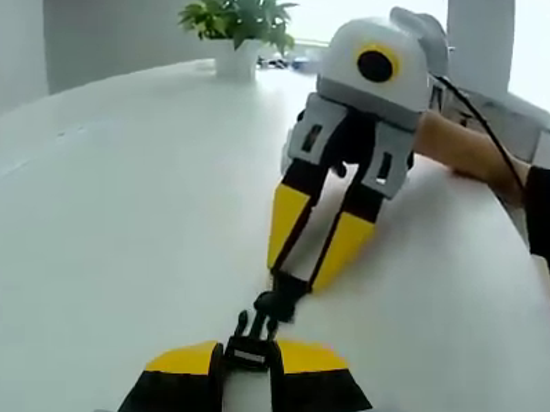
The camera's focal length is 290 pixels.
> What's the 3D distance the surface at (150,206) to the potted plant @ (241,19)?
782 mm.
> Point to a white table, then give the depth in mm.
(58,219), 190 mm
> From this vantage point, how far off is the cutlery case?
No cutlery case in view, so I can't say.
> how far apart the surface at (301,0) and the surface at (455,353)
2403 mm.
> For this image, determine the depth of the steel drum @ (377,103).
I can't find the steel drum in this picture.
> Tell me the distance from the viewpoint to the surface at (487,164).
309 mm.
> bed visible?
No.
